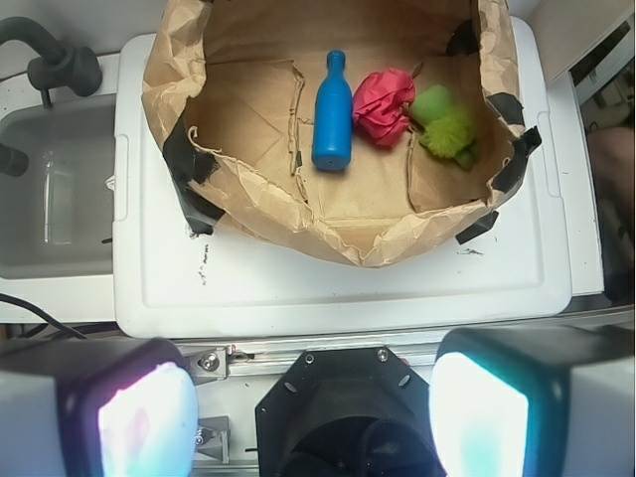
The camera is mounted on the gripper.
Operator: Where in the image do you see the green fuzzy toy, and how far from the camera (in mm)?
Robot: (445, 126), 268 mm
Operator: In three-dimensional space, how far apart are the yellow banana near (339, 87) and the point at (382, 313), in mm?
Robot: No yellow banana in view, so I can't say.
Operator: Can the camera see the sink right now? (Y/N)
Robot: Y
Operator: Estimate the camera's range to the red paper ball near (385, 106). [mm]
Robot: 259 mm
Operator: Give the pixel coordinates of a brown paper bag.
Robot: (248, 214)
